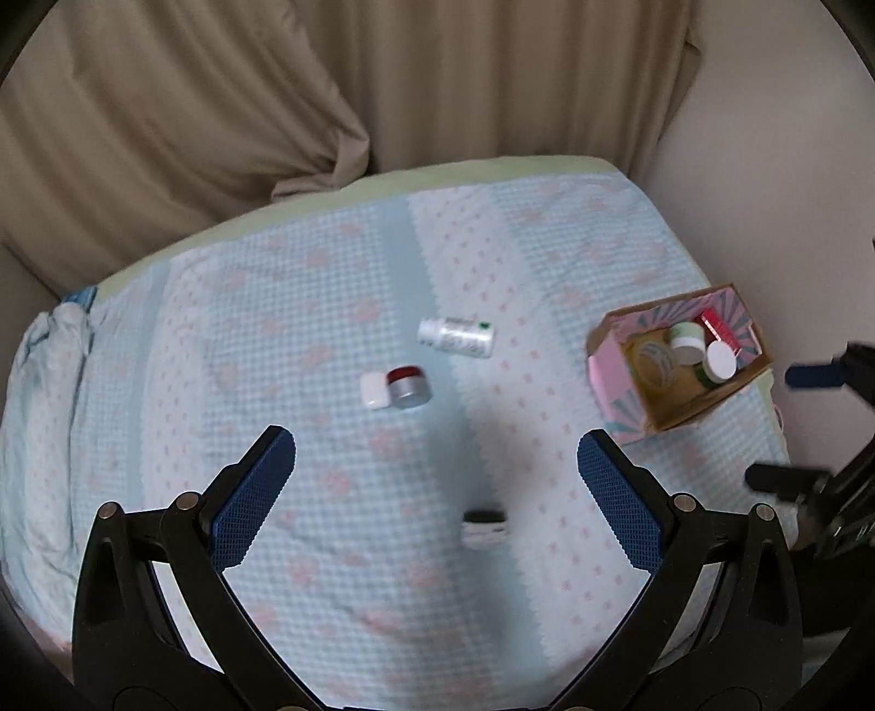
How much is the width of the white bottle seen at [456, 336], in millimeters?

around 54 millimeters

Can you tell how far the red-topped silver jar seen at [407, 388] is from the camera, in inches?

around 18.0 inches

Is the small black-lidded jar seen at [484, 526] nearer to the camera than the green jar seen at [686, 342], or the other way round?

the small black-lidded jar

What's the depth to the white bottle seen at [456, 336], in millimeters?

around 494 millimeters

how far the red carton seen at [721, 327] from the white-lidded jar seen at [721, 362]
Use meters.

around 0.085 meters

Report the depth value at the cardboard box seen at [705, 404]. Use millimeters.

around 356 millimeters

